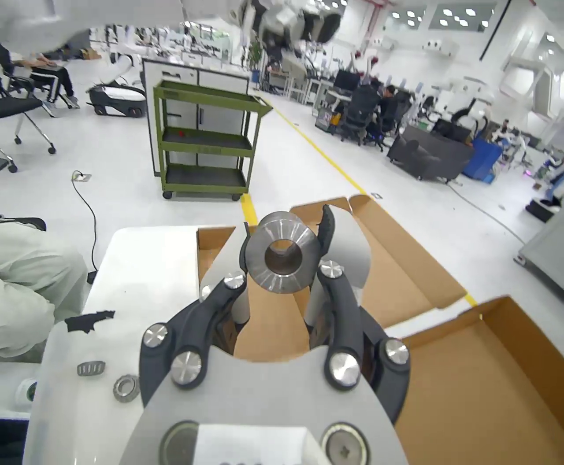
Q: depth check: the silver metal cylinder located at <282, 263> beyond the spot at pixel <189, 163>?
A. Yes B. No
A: B.
